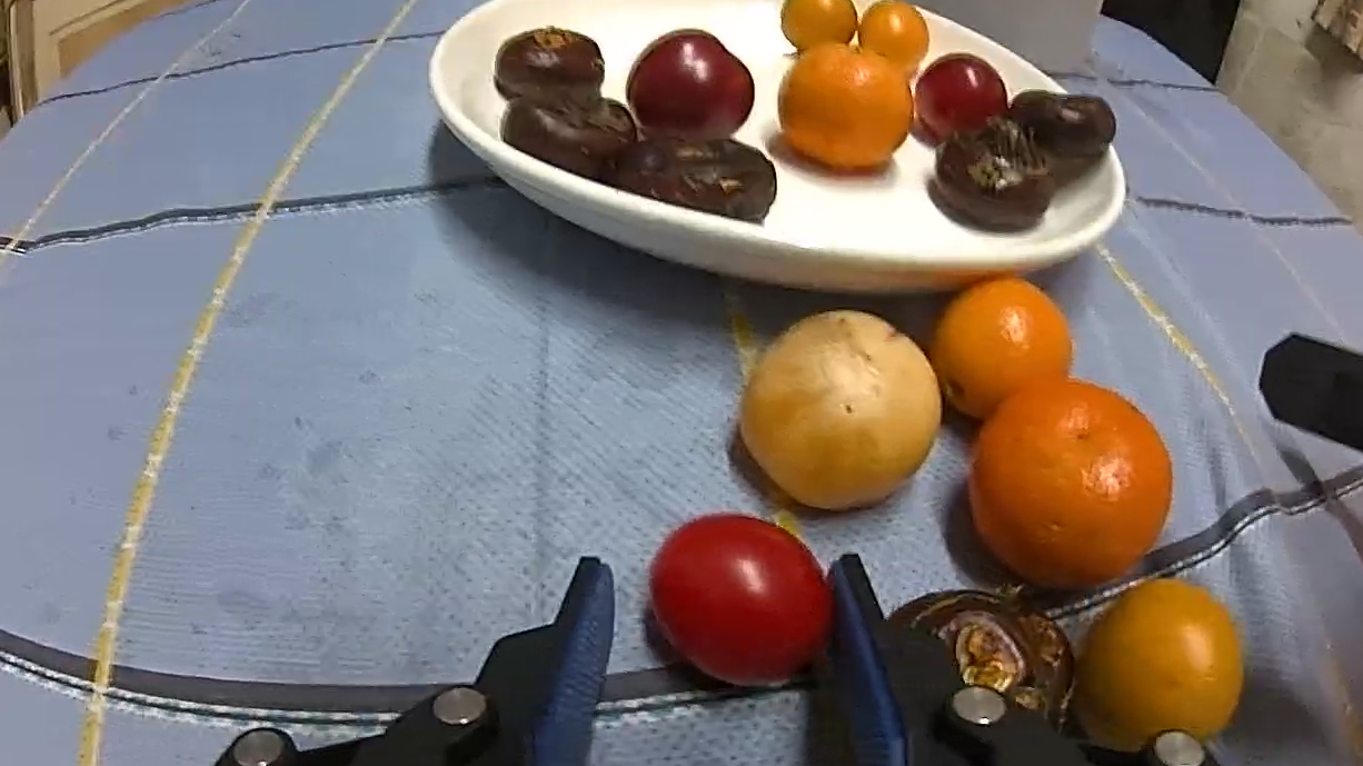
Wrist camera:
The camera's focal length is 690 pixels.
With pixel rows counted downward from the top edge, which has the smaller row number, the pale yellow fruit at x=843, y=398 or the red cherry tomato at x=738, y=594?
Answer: the pale yellow fruit
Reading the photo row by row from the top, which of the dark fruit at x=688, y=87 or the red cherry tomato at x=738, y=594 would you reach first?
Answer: the dark fruit
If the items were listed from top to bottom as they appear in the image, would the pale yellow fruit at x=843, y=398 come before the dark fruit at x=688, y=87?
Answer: no
